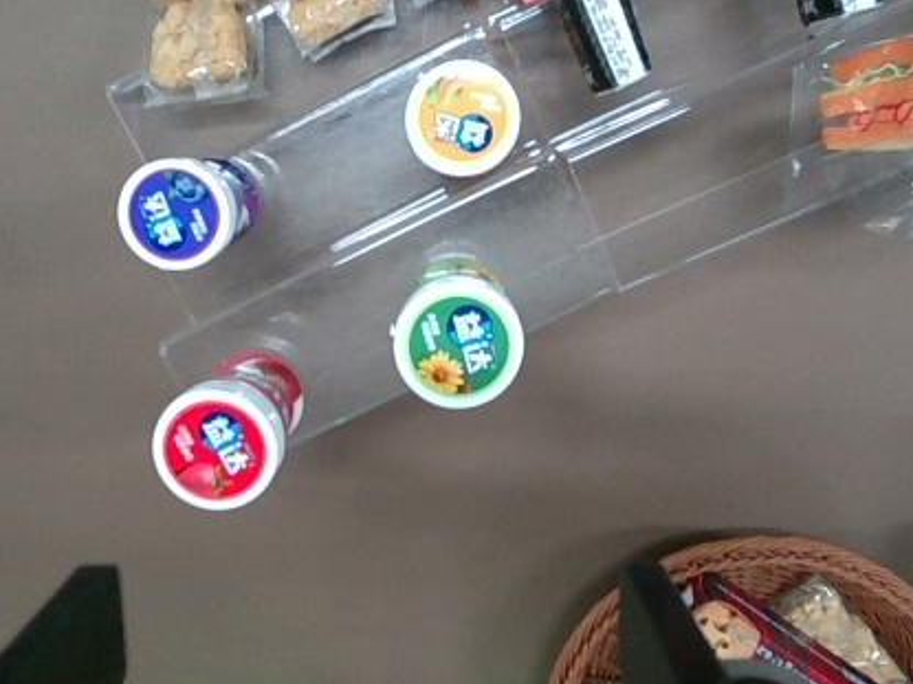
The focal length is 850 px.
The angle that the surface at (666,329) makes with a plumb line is 90°.
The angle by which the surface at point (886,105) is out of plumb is 26°.
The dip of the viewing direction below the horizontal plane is 78°.
